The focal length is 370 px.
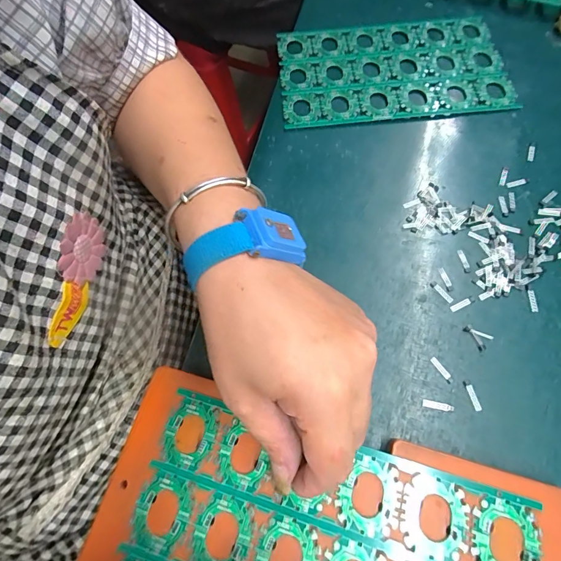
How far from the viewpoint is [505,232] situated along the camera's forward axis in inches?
10.76

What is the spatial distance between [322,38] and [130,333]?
1.081 ft

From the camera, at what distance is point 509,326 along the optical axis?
248 mm

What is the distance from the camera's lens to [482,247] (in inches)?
10.62

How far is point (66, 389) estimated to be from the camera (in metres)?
0.213

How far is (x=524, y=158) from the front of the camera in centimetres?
29.7

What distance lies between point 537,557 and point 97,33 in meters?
0.360

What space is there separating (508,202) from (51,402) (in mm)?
334

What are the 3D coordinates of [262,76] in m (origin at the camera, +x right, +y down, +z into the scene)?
(-0.062, -0.722, 1.238)

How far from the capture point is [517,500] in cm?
20.2

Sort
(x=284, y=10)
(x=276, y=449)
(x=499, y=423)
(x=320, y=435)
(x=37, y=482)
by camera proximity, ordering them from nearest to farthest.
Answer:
(x=320, y=435)
(x=276, y=449)
(x=499, y=423)
(x=37, y=482)
(x=284, y=10)

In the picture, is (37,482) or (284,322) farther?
(37,482)

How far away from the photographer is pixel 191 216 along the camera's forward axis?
0.201 meters

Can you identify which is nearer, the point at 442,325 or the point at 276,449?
the point at 276,449

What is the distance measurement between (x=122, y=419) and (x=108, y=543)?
86 mm

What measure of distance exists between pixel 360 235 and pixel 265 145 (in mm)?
116

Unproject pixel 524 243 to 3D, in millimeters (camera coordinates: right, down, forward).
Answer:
(178, -28, 269)

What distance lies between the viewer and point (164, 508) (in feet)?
0.691

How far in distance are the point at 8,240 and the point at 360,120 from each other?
27.3 centimetres

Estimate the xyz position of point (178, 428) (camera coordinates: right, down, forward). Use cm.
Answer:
(-5.9, 8.5, 22.3)

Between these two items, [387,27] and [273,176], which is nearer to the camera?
[273,176]

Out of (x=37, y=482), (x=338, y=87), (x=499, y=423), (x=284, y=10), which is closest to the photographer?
(x=499, y=423)

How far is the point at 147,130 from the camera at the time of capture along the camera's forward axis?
0.248 meters
